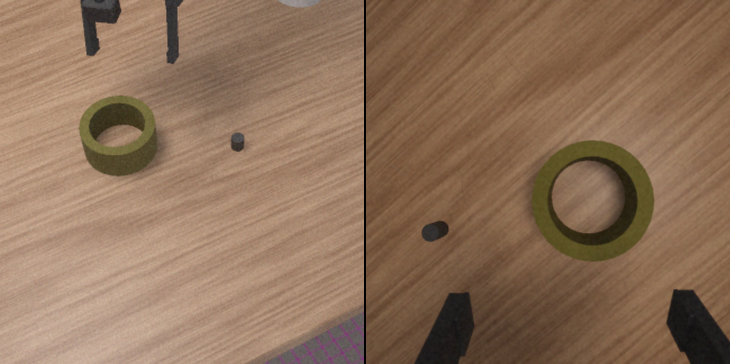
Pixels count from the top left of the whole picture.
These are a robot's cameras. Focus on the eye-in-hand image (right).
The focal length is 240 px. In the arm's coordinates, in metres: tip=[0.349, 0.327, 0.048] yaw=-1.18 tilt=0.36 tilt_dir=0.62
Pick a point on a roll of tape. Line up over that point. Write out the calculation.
Roll of tape: at (627, 219)
Where the gripper would land: (571, 254)
Error right in the image ≈ 0.050 m
Error up in the image ≈ 0.028 m
Image right, in the arm's axes = (cos(yaw), sin(yaw)) = (cos(-1.18), sin(-1.18)) = (0.381, -0.925)
Image up, in the arm's axes = (-sin(yaw), cos(yaw)) = (0.925, 0.381)
Move = error right × image right + error up × image up = 0.050 × (0.381, -0.925) + 0.028 × (0.925, 0.381) = (0.045, -0.036) m
Goal = tip + move = (0.349, 0.327) + (0.045, -0.036) = (0.394, 0.291) m
Length of the move = √(0.045² + (-0.036)²) = 0.058 m
Lined up to begin with (within 0.02 m)? 0.058 ≥ 0.02, so no
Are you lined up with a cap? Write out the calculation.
Cap: at (434, 230)
Where the gripper would land: (571, 254)
Error right in the image ≈ -0.137 m
Error up in the image ≈ 0.013 m
Image right, in the arm's axes = (cos(yaw), sin(yaw)) = (cos(-1.18), sin(-1.18)) = (0.381, -0.925)
Image up, in the arm's axes = (-sin(yaw), cos(yaw)) = (0.925, 0.381)
Move = error right × image right + error up × image up = -0.137 × (0.381, -0.925) + 0.013 × (0.925, 0.381) = (-0.040, 0.132) m
Goal = tip + move = (0.349, 0.327) + (-0.040, 0.132) = (0.309, 0.459) m
Length of the move = √((-0.040)² + 0.132²) = 0.138 m
Lined up (within 0.02 m)? 0.138 ≥ 0.02, so no
